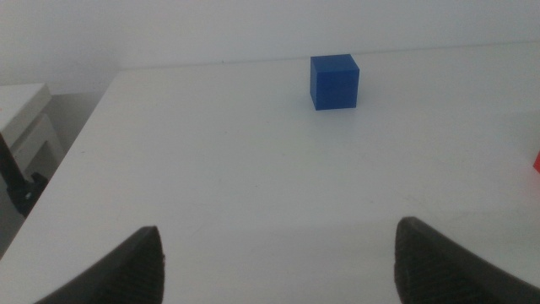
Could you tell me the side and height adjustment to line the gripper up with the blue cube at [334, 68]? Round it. Right: 7 cm and up: 0 cm
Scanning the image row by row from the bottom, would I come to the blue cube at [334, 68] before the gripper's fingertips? No
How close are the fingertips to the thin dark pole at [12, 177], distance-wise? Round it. Approx. 41 cm
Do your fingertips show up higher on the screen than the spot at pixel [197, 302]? Yes
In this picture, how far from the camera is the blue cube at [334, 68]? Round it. Approx. 44 cm
